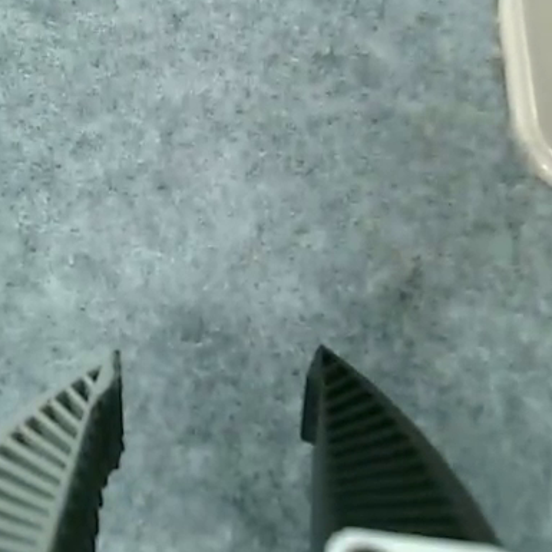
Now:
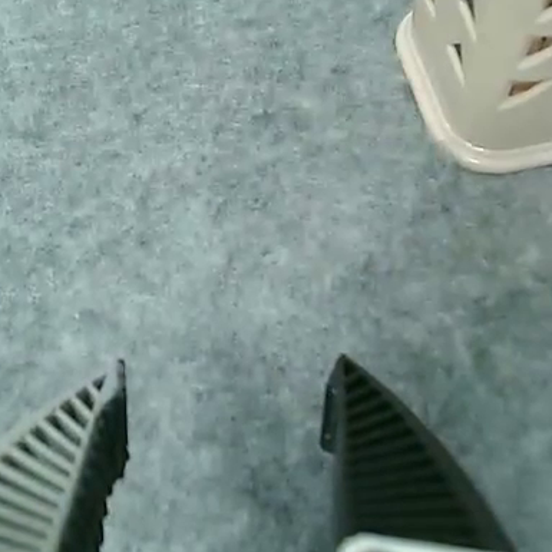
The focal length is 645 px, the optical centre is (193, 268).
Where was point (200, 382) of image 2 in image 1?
[201, 367]
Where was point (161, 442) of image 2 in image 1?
[148, 428]
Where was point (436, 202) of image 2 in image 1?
[501, 214]
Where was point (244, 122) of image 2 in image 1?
[303, 59]
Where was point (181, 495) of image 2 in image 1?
[162, 490]
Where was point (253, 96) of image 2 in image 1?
[319, 28]
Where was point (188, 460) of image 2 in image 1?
[178, 454]
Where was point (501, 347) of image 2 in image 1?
[532, 394]
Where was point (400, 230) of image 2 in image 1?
[455, 238]
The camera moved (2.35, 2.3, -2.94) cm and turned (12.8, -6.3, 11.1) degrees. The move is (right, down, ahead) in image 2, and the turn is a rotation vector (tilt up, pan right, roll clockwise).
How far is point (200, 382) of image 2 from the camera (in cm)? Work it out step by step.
Match in image 1: (201, 367)
Lens distortion: small
Corrected for the turn = (201, 367) rotated by (-12.8, 6.3, -11.1) degrees = (310, 512)
Shift in y = 512 - 382 = 130 px
Pixels from centre = 512 - 268 = 244 px
Depth = (focal length · move down - pixels from centre · move ahead) / shift = (645 · 2.3 - 244 · (-2.94)) / 130 = (1483.5 - (-717.36)) / 130 = 2200.86 / 130 = 16.9 cm
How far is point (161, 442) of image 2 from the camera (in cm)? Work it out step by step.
Match in image 1: (148, 428)
Lens distortion: small
Corrected for the turn = (148, 428) rotated by (-12.8, 6.3, -11.1) degrees = (267, 592)
Shift in y = 592 - 442 = 150 px
Pixels from centre = 592 - 268 = 324 px
Depth = (focal length · move down - pixels from centre · move ahead) / shift = (645 · 2.3 - 324 · (-2.94)) / 150 = (1483.5 - (-952.56)) / 150 = 2436.06 / 150 = 16.2 cm
